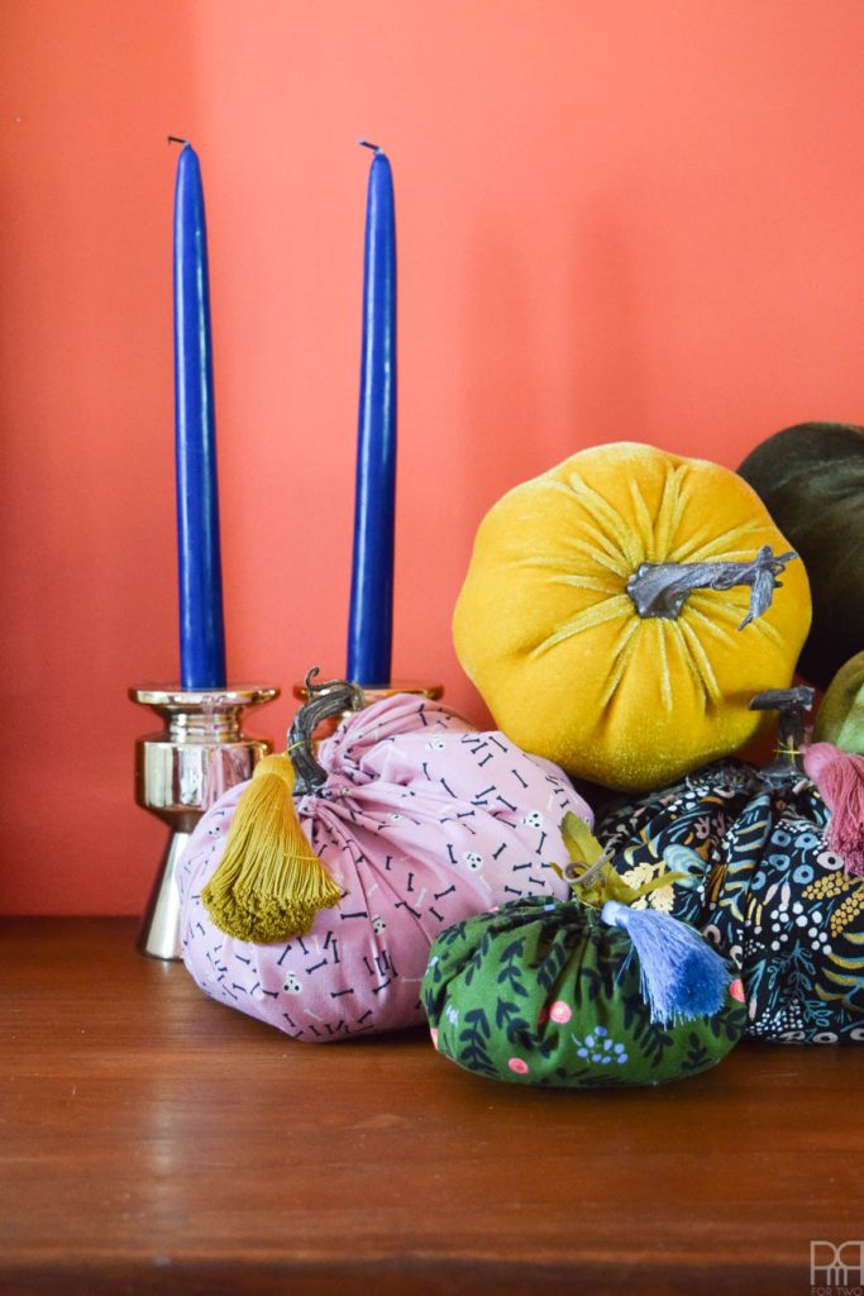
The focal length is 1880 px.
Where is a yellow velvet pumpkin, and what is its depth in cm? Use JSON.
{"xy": [598, 629], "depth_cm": 86.4}
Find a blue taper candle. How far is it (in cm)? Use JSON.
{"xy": [197, 442], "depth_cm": 94.0}
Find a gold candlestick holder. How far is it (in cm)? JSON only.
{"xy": [187, 780], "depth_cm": 94.0}
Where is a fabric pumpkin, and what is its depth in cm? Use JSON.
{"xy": [385, 866], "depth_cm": 83.5}
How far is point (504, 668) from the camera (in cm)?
88.6
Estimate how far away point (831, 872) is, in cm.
81.5
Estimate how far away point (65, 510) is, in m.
1.08
